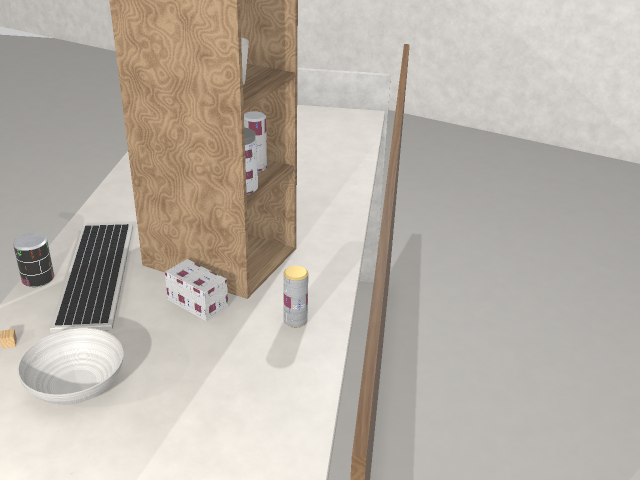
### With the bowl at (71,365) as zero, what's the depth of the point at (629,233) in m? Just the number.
2.00

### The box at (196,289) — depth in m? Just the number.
1.62

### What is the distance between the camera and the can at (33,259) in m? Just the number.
1.70

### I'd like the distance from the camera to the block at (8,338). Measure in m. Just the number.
1.55

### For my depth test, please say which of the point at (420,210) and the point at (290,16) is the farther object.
point at (420,210)

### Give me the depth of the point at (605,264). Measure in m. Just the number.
3.27

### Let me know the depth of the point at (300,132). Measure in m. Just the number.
2.53

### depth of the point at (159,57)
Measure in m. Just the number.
1.50

